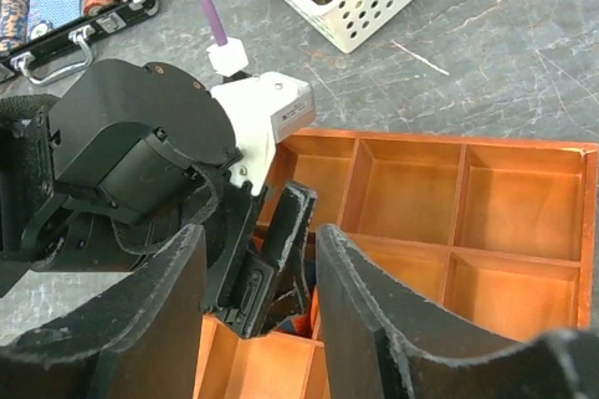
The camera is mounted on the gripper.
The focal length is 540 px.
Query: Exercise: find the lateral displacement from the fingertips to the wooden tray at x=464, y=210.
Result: The horizontal offset in the image from the tool tip to the wooden tray at x=464, y=210 is 6.2 inches to the right.
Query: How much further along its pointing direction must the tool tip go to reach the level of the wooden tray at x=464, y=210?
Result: The forward distance from the fingertips along the gripper's axis to the wooden tray at x=464, y=210 is 6.4 inches.
